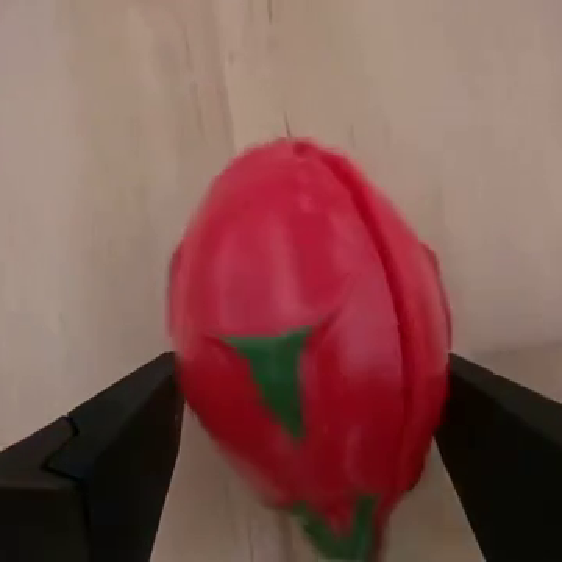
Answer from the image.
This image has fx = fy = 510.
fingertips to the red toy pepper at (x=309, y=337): 1.4 in
